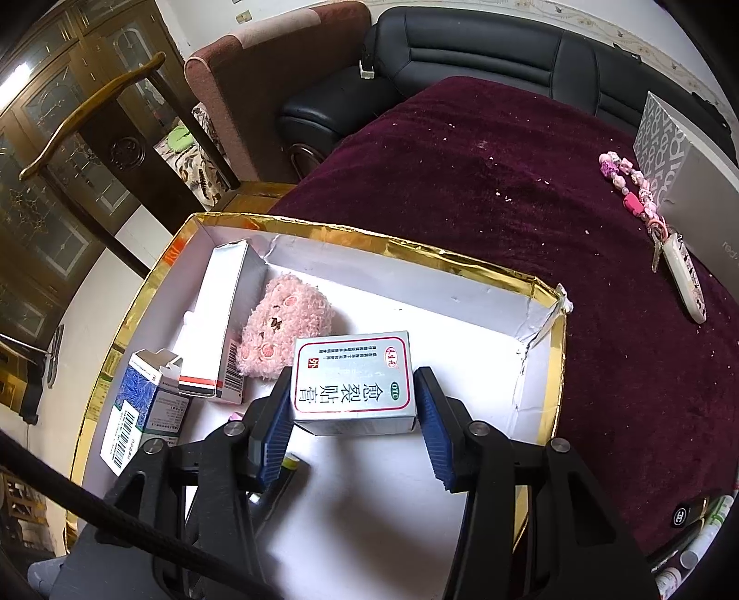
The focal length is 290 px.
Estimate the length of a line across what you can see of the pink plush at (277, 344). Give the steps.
Real size ≈ 5.2 cm
Opposite edges: (258, 378), (312, 286)
Size in pixels = √((312 − 258)² + (378 − 286)²) = 107 px
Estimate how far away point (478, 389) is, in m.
0.13
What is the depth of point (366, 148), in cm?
23.3
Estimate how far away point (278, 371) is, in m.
0.12
